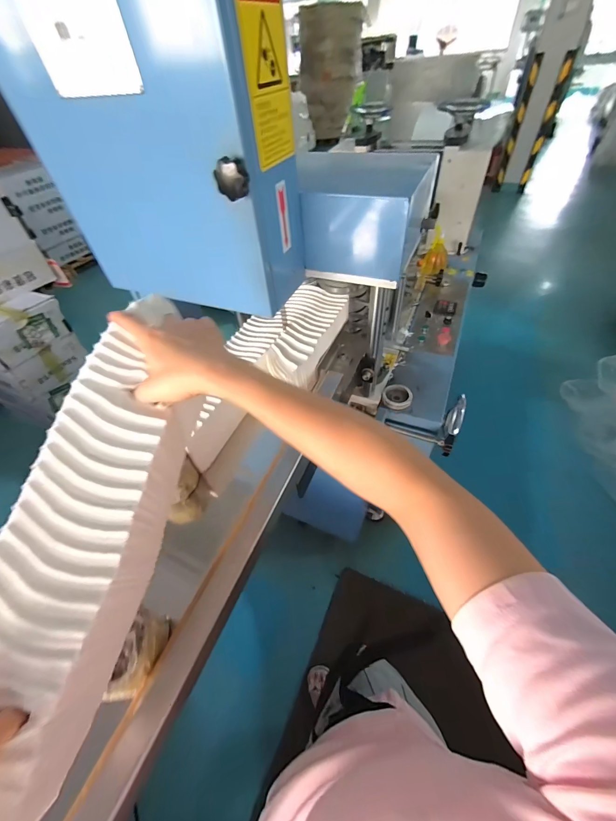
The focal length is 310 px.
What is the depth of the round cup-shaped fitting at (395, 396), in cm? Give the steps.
Edge pixels: (381, 397), (413, 397)
Actual size ≈ 8.4 cm
Apparent size = 413 − 381 = 32 px
Distance from the camera = focal length × actual size / apparent size = 310 × 8.4 / 32 = 81.4 cm
